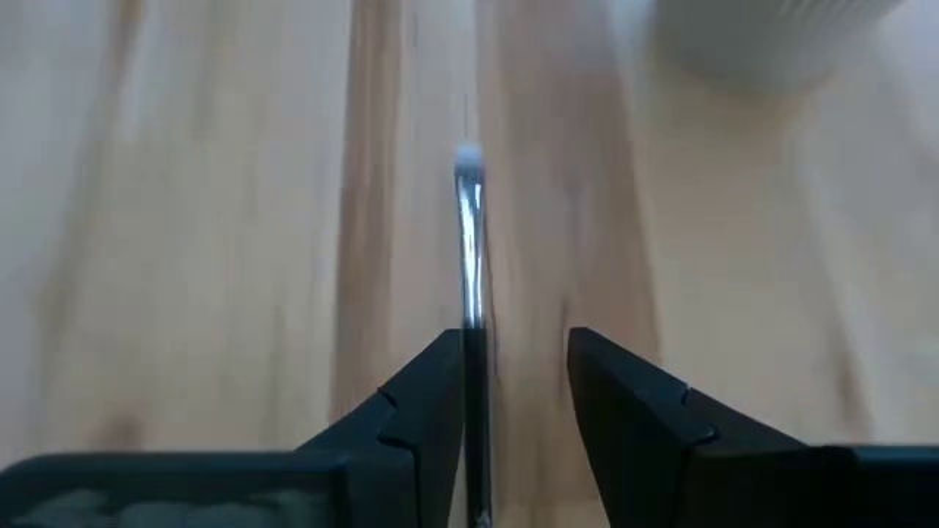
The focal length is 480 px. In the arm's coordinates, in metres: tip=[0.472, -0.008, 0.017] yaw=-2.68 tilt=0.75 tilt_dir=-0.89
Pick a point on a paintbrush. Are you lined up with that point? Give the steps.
Paintbrush: pixel (470, 279)
Going straight down, the gripper lands at: (531, 356)
Gap right in the image ≈ -0.016 m
Gap up in the image ≈ 0.021 m
Image right, in the arm's axes = (cos(yaw), sin(yaw)) = (cos(-2.68), sin(-2.68)) = (-0.895, -0.445)
Image up, in the arm's axes = (-sin(yaw), cos(yaw)) = (0.445, -0.895)
Move = gap right × image right + gap up × image up = -0.016 × (-0.895, -0.445) + 0.021 × (0.445, -0.895) = (0.024, -0.012) m
New position = tip + move = (0.472, -0.008) + (0.024, -0.012) = (0.496, -0.020) m
Distance to move = √(0.024² + (-0.012)²) = 0.027 m
Lined up (within 0.02 m)? 0.027 ≥ 0.02, so no
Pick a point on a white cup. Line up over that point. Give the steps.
White cup: pixel (776, 35)
Going straight down, the gripper lands at: (531, 356)
Gap right in the image ≈ 0.069 m
Gap up in the image ≈ 0.078 m
Image right, in the arm's axes = (cos(yaw), sin(yaw)) = (cos(-2.68), sin(-2.68)) = (-0.895, -0.445)
Image up, in the arm's axes = (-sin(yaw), cos(yaw)) = (0.445, -0.895)
Move = gap right × image right + gap up × image up = 0.069 × (-0.895, -0.445) + 0.078 × (0.445, -0.895) = (-0.027, -0.101) m
New position = tip + move = (0.472, -0.008) + (-0.027, -0.101) = (0.445, -0.109) m
Distance to move = √((-0.027)² + (-0.101)²) = 0.105 m
Lined up to begin with (within 0.02 m)? 0.105 ≥ 0.02, so no
